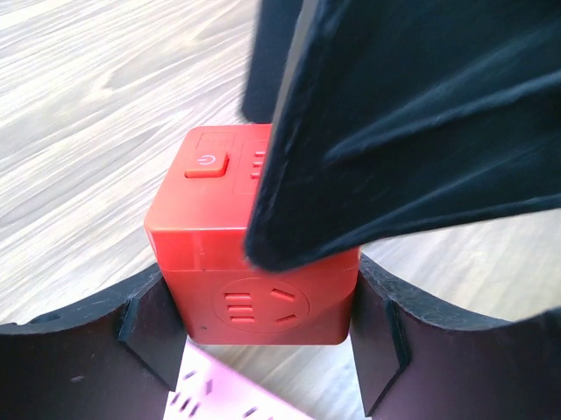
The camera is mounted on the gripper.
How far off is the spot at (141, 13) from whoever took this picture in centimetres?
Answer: It's roughly 37.3 cm from the lens.
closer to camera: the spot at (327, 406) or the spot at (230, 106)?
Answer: Pretty sure it's the spot at (327, 406).
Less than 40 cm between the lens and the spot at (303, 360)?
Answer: Yes
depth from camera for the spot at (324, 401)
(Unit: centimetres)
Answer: Roughly 23.3 cm from the viewpoint.
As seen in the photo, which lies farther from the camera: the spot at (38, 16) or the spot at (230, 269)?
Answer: Looks like the spot at (38, 16).
